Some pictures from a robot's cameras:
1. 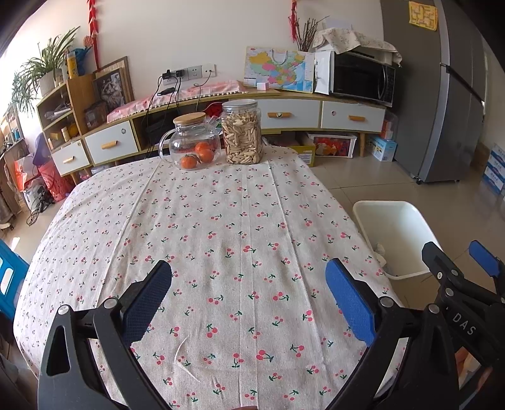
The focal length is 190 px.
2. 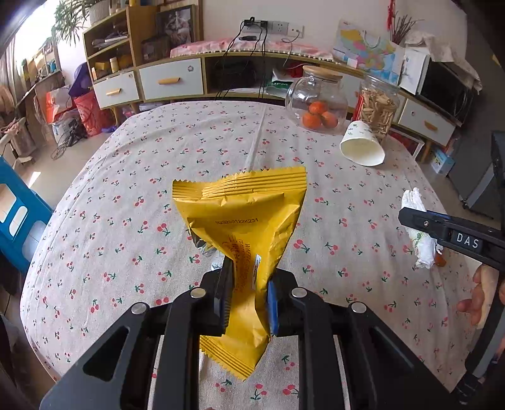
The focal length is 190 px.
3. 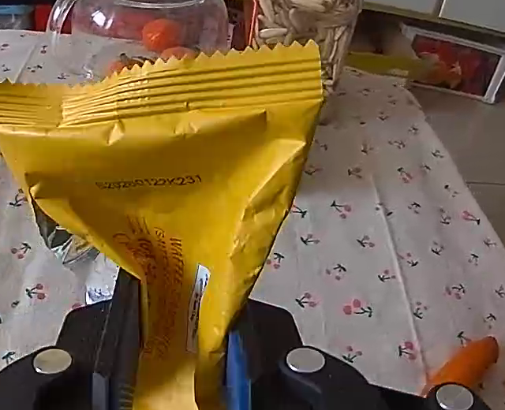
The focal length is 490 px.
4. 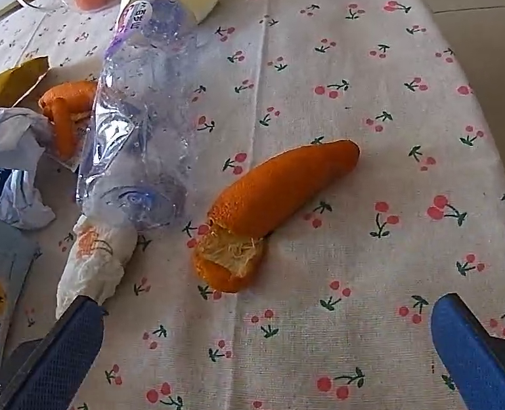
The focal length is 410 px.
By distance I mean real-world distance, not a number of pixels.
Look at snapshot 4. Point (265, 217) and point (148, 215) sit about 0.06 m from each other.
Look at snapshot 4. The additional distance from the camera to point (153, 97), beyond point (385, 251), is 0.03 m.
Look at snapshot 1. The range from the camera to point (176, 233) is 0.31 m.
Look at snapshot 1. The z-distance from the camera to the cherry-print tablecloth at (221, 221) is 0.33 m.
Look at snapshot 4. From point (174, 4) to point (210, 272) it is 0.18 m.
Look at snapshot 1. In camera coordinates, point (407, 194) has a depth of 0.84 m.
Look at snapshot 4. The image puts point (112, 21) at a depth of 0.34 m.
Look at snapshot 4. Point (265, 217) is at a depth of 0.18 m.
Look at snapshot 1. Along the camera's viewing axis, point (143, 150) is 0.95 m out.
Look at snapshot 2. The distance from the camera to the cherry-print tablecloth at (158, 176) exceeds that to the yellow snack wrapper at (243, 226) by 0.17 m.
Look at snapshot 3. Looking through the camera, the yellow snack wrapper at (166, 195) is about 0.09 m away.
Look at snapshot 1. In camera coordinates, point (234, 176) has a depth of 0.43 m.
